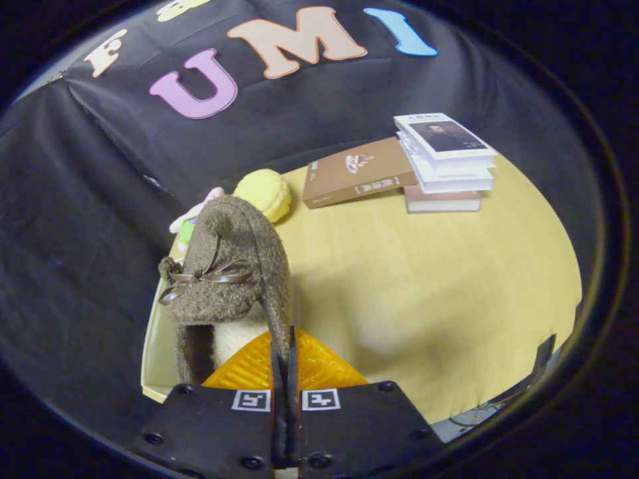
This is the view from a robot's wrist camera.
Operator: need distance the brown book at (358, 174) to the wooden table at (428, 286)
Answer in a sentence.
Robot: The segment joining the brown book at (358, 174) and the wooden table at (428, 286) has a length of 0.308 m.
Operator: Measure the straight-line distance from the yellow plush toy at (265, 193) to pixel (116, 252). Answer in a sentence.
Robot: The estimated distance from pixel (116, 252) to the yellow plush toy at (265, 193) is 0.625 m.
Operator: How far away from the viewer does the brown book at (358, 174) sit? Answer in a sentence.
Robot: The brown book at (358, 174) is at a depth of 0.474 m.
